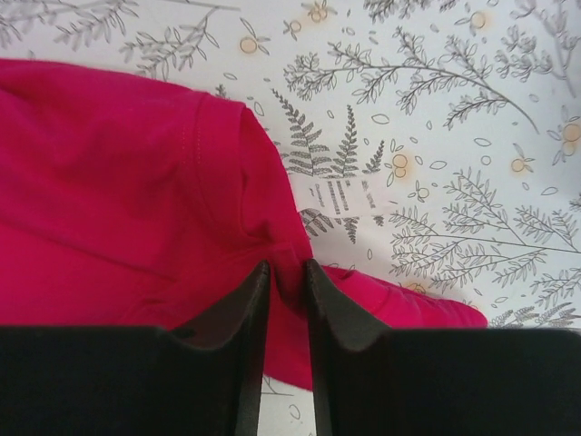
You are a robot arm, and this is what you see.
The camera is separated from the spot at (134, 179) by 7 in.
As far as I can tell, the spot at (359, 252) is 8 in from the camera.
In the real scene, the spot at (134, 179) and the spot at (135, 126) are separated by 1 in, point to point.
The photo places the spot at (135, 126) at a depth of 6 in.
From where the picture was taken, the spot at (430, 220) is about 8 in away.
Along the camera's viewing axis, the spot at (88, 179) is 7 in out.
